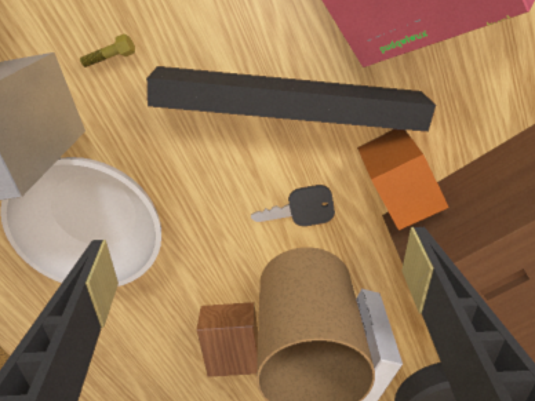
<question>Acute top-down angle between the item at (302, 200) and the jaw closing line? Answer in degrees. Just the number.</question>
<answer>10</answer>
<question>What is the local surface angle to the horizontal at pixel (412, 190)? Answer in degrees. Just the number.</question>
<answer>0</answer>
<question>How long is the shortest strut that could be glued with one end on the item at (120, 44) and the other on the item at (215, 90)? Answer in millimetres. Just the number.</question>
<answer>12</answer>
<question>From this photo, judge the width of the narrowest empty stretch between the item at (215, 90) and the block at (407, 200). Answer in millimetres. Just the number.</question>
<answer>6</answer>
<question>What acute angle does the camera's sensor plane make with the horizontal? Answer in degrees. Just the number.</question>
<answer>32</answer>
